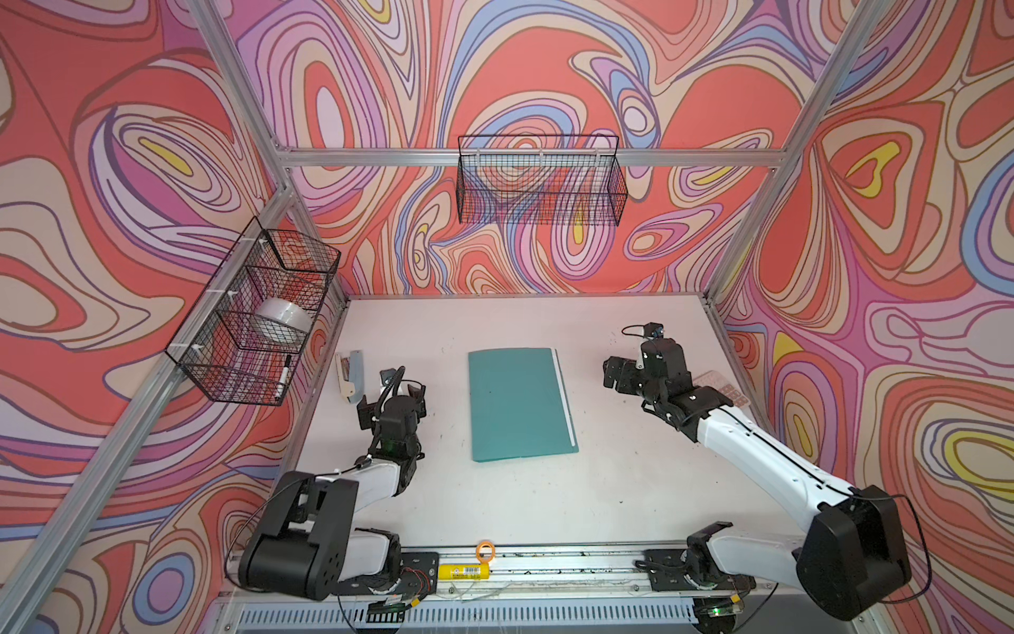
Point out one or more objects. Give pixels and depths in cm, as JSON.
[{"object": "teal folder", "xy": [521, 406], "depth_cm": 97.9}, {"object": "orange ring", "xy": [482, 543], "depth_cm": 77.4}, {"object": "white tape roll", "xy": [292, 314], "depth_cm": 77.2}]
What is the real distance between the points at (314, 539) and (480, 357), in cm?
69.0
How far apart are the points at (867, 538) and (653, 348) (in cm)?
34.1
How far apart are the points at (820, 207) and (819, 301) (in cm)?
20.6
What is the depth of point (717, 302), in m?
1.276
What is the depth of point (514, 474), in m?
0.877
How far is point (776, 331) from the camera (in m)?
0.979
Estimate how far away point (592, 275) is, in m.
1.235
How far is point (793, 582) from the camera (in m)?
0.489
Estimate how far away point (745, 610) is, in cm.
70.1
